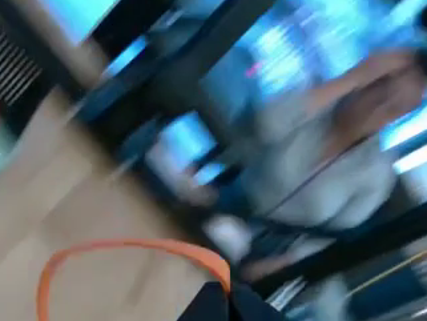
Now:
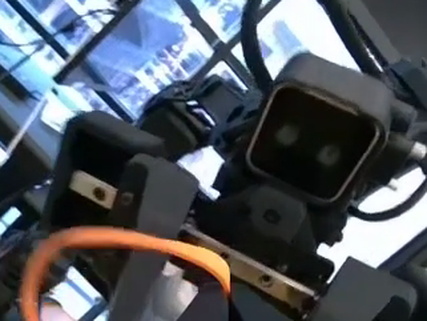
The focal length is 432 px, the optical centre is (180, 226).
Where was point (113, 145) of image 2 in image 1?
moved
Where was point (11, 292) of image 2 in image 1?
[139, 114]
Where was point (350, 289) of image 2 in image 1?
moved
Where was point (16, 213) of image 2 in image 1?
[145, 41]
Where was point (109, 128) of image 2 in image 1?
moved
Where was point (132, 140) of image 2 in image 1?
moved
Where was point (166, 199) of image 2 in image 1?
moved
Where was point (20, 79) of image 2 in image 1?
out of view
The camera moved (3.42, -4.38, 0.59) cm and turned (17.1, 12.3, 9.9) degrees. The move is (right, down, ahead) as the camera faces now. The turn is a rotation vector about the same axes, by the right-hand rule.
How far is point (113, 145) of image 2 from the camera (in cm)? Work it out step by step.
Same point in image 1: it moved, so can't triangulate
Estimated depth ≈ 17.7 cm
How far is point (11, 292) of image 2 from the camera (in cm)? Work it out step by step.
Same point in image 1: (139, 114)
Lens distortion: small
With the camera's turn undone = (139, 114) rotated by (-17.1, -12.3, -9.9) degrees = (36, 260)
Parallax in y = 260 − 292 = -32 px
Pixels from centre = 260 − 226 = 34 px
Depth = (focal length × move down − pixels from centre × move ahead) / parallax = (432 × (-4.38) − 34 × 0.59) / (-32) = (-1892.16 − 20.06) / (-32) = -1912.22 / (-32) = 59.8 cm
